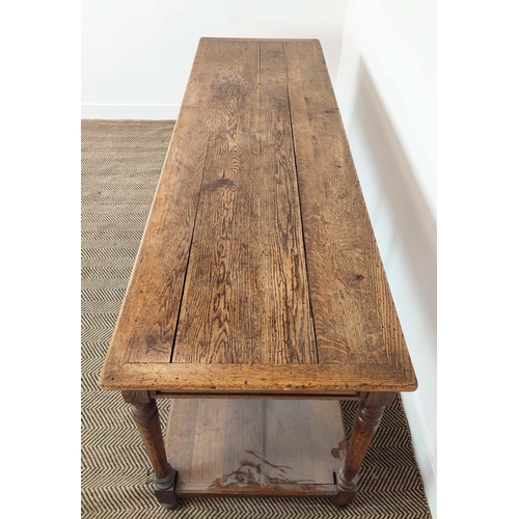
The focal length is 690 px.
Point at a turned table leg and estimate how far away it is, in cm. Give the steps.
Location: (154, 445)
Edges: (137, 391), (172, 508)
Size in pixels = sqrt((172 - 137)^2 + (508 - 391)^2) = 122 px
Real size: about 41.2 cm
Depth = focal length * real size / size in pixels = 690 * 41.2 / 122 = 233.0 cm
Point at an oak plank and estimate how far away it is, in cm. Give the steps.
Location: (339, 227)
Edges: (299, 44), (367, 367)
Size in pixels = sqrt((367 - 299)^2 + (367 - 44)^2) = 330 px
Real size: about 115.5 cm
Depth = focal length * real size / size in pixels = 690 * 115.5 / 330 = 241.5 cm
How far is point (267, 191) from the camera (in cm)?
263.1
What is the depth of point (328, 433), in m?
2.797
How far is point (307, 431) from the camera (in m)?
2.802
